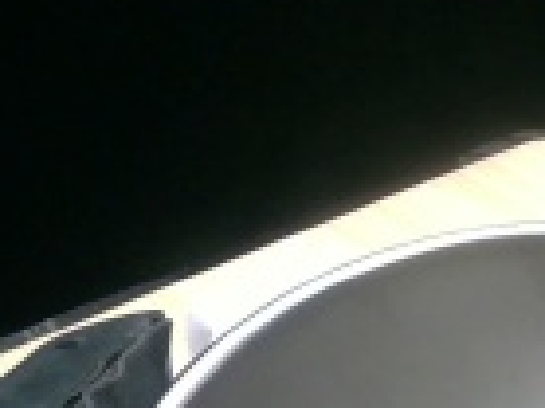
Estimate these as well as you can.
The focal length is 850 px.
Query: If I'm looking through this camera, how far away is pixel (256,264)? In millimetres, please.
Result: Roughly 528 millimetres.
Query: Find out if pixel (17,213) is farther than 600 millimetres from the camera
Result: Yes.
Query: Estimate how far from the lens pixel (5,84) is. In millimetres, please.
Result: Roughly 930 millimetres.
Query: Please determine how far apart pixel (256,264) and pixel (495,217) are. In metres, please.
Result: Roughly 0.152 metres.
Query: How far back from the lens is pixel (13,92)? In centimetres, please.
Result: Roughly 93.5 centimetres.
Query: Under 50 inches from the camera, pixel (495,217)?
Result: Yes.
